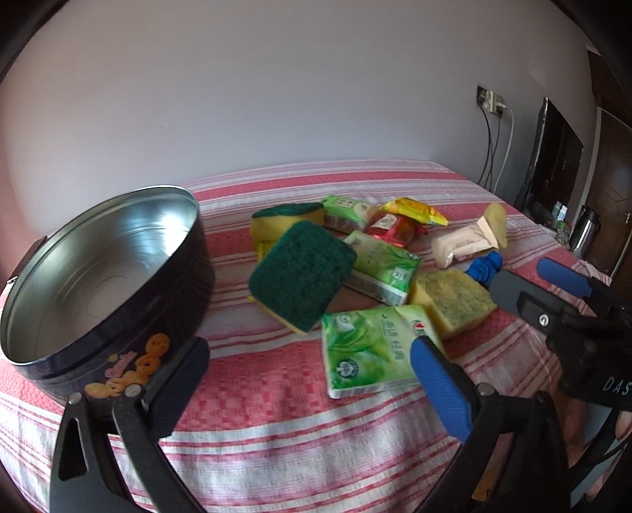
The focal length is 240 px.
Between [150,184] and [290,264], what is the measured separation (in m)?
0.461

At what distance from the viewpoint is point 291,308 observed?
5.74 inches

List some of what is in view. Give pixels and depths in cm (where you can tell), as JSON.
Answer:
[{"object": "round dark tin", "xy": [99, 276]}, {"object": "worn yellow sponge", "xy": [454, 301], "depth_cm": 15.6}]

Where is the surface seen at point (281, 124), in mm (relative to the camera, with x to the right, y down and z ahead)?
(-56, -304, 435)

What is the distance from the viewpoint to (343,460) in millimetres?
99

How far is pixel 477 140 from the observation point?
58.4 centimetres

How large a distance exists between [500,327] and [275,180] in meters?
0.400

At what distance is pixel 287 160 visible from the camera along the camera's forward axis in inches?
19.39

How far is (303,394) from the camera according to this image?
0.131 metres

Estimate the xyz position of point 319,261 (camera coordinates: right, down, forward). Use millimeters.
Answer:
(7, -5, 156)

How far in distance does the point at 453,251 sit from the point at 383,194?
18.0 centimetres

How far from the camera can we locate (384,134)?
1.674 ft

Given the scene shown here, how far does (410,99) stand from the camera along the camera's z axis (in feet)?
1.505

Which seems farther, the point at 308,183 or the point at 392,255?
the point at 308,183

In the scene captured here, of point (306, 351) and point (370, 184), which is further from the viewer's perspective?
point (370, 184)

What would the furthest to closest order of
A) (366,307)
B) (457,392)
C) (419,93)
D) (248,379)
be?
(419,93)
(366,307)
(248,379)
(457,392)

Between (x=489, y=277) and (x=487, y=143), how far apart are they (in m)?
0.793

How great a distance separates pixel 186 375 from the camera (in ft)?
0.265
